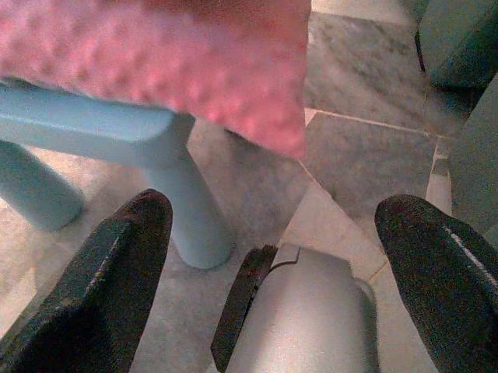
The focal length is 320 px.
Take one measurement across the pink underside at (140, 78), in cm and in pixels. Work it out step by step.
Real size ≈ 19.1 cm
Endpoints: (23, 78), (303, 78)
Apparent size = 303 − 23 = 280 px
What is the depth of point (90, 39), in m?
0.189
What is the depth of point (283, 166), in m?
0.590
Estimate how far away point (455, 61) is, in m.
0.545
